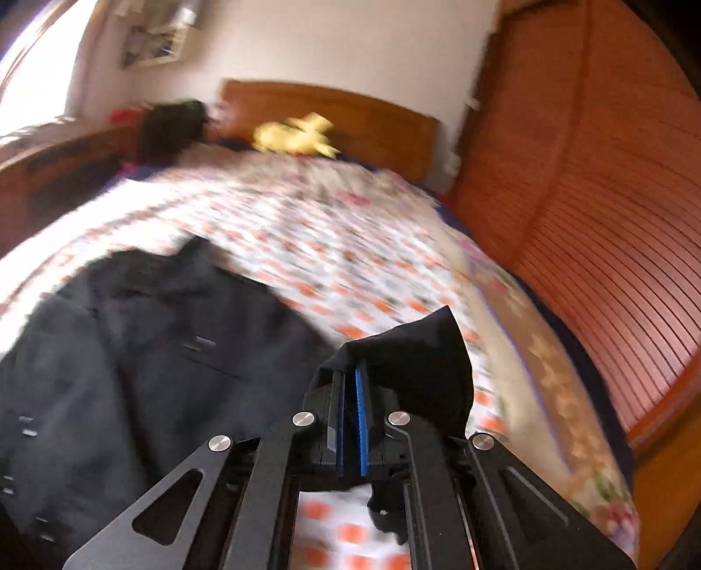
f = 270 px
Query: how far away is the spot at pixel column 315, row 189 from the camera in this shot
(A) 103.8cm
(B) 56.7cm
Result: (A) 103.8cm
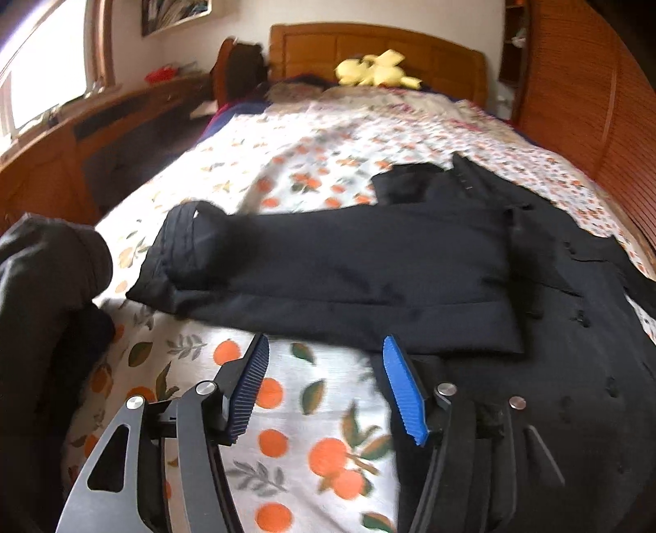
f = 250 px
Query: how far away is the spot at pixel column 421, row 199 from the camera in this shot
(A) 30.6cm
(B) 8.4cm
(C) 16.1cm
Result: (A) 30.6cm
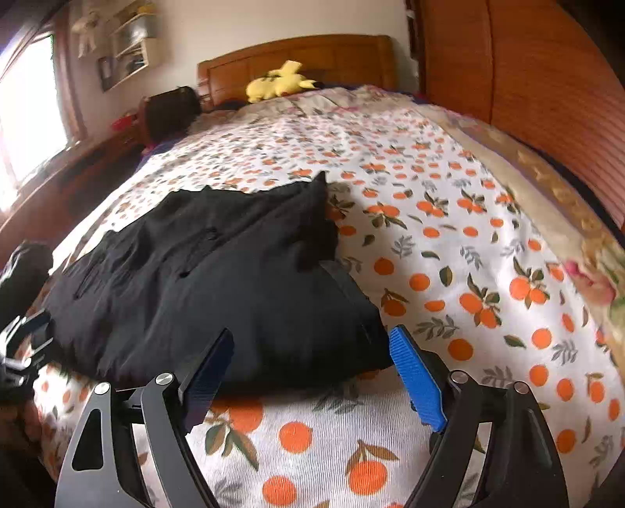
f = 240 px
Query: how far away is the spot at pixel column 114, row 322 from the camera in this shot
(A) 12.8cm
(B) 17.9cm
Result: (B) 17.9cm
